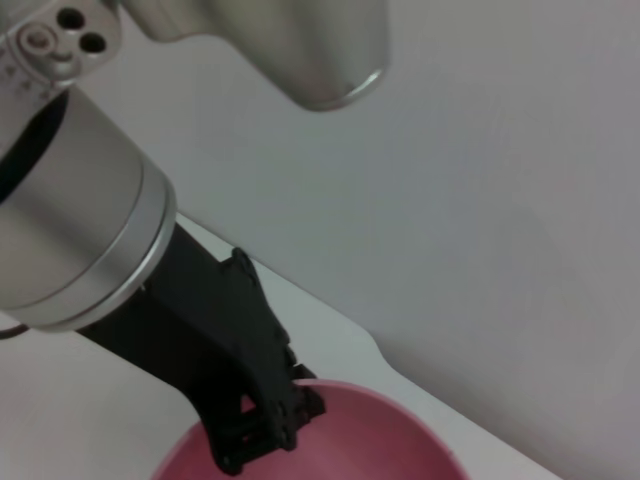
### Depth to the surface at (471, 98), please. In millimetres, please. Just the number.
387

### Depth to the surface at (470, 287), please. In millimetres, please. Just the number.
450

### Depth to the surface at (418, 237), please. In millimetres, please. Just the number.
463

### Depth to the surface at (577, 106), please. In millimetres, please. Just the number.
346

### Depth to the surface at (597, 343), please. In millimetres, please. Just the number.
400

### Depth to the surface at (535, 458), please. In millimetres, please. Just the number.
477

